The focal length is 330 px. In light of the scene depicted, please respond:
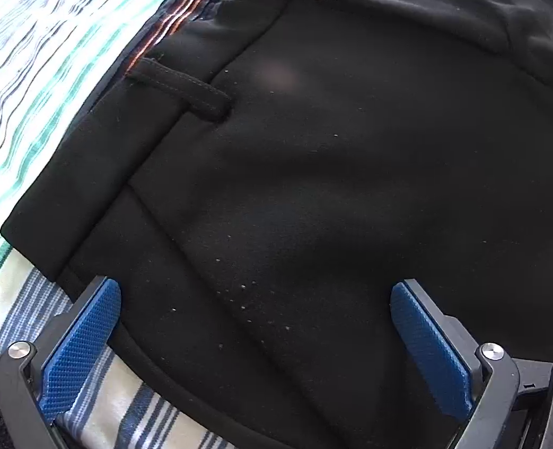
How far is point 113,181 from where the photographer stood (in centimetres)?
11.7

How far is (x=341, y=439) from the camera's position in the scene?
0.096 meters

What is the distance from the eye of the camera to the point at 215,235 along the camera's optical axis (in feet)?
0.375

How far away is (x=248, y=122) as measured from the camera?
0.127 metres

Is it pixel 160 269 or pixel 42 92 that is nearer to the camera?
pixel 160 269

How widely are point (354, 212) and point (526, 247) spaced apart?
8.5cm

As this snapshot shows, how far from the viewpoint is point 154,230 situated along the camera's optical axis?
4.56 inches

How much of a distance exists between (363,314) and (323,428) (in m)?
0.044

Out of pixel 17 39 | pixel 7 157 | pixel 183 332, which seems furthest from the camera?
pixel 17 39

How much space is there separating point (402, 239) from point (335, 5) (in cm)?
12.7

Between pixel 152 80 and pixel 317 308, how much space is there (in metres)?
0.114

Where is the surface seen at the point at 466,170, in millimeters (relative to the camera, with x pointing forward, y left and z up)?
(123, -83, 21)

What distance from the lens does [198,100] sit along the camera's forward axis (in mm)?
126

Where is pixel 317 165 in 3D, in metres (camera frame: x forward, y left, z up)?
(0.122, -0.016, 0.022)

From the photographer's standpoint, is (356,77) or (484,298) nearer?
(484,298)

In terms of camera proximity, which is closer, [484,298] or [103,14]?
[484,298]

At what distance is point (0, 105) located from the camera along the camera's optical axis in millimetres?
139

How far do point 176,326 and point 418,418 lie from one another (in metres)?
0.095

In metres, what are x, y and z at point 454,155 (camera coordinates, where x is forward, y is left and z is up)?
(0.124, -0.078, 0.028)

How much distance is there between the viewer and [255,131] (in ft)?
0.413

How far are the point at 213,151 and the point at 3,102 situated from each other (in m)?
0.153

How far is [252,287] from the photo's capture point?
0.355 ft

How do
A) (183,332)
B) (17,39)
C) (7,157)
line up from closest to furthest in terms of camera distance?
(183,332) < (7,157) < (17,39)
